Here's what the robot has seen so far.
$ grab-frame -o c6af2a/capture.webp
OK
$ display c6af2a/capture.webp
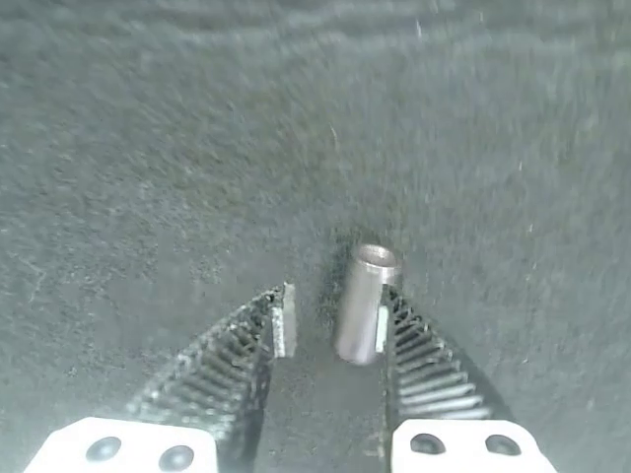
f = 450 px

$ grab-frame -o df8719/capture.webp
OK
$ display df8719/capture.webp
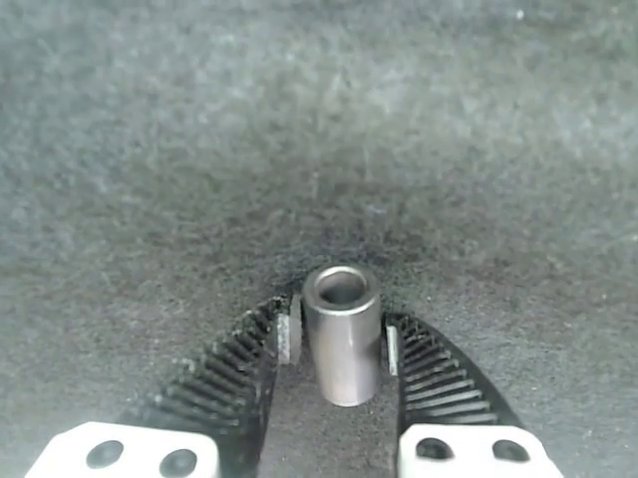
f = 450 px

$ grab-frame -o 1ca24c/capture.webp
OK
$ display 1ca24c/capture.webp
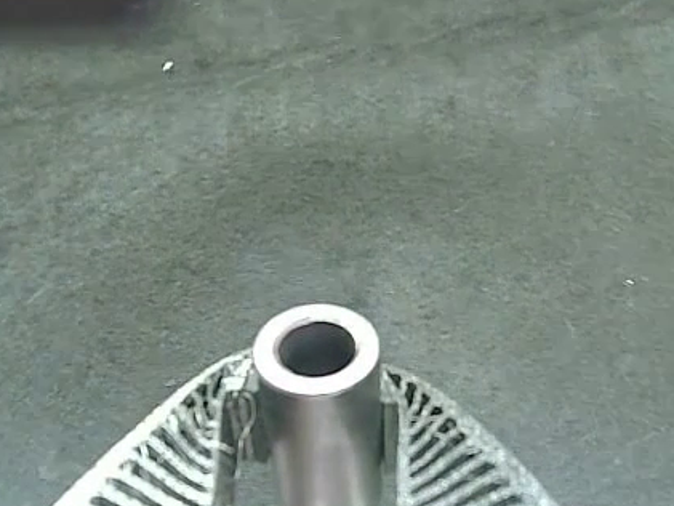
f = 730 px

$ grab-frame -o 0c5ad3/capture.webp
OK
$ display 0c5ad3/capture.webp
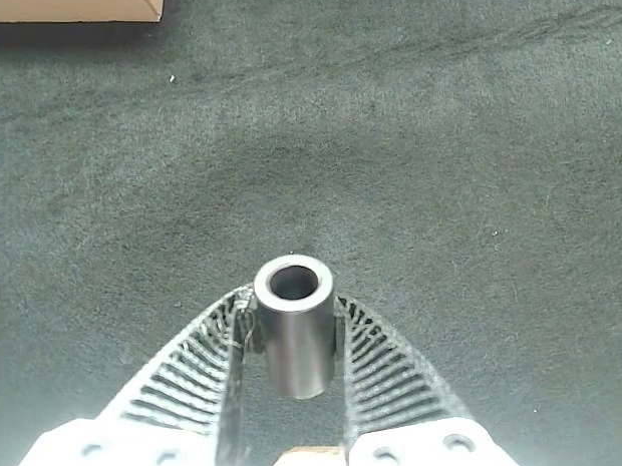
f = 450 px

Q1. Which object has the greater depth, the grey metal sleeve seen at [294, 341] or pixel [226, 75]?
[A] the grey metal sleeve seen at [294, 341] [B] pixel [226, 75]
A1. [B] pixel [226, 75]

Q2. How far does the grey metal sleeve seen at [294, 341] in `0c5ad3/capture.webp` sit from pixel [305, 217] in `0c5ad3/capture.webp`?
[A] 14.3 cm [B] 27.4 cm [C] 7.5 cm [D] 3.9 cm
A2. [A] 14.3 cm

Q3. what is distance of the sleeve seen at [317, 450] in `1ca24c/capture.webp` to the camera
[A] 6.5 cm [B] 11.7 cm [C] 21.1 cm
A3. [B] 11.7 cm

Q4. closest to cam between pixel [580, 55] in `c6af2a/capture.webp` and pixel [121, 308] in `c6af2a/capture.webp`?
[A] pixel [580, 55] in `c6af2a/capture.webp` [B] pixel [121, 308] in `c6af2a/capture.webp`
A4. [A] pixel [580, 55] in `c6af2a/capture.webp`

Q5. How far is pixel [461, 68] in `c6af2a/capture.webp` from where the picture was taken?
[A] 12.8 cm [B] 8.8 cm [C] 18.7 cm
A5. [A] 12.8 cm

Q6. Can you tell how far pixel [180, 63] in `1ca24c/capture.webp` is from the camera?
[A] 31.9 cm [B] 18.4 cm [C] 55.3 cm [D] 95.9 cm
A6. [A] 31.9 cm

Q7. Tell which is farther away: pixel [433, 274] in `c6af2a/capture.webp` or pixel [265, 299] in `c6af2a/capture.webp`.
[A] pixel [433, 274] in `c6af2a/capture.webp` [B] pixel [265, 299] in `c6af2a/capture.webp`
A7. [A] pixel [433, 274] in `c6af2a/capture.webp`

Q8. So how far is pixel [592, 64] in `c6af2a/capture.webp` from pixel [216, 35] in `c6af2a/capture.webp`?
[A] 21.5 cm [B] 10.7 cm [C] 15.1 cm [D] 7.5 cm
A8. [B] 10.7 cm

